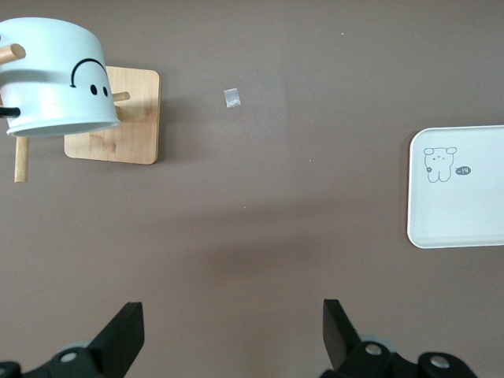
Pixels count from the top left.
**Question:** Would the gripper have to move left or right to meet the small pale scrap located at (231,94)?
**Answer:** Left

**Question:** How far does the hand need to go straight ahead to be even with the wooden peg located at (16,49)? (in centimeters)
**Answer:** Approximately 5.4 centimeters

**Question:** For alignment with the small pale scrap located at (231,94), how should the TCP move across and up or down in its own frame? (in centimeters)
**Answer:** Left by 3.0 centimeters, then up by 19.9 centimeters

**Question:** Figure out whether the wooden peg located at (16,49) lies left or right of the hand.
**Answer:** Left

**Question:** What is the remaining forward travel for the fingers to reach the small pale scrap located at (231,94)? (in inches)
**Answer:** Approximately 15.2 inches

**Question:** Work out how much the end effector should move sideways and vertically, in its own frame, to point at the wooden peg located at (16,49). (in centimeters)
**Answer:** Left by 15.1 centimeters, then up by 15.5 centimeters

